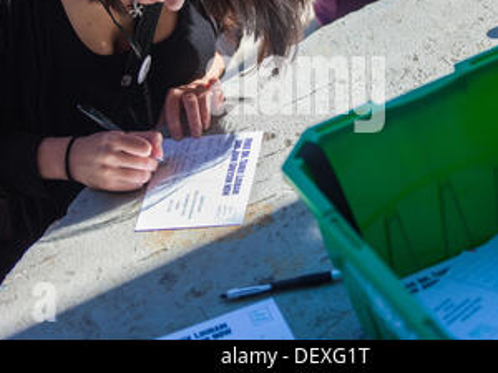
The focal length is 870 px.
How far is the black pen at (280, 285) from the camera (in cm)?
130.7
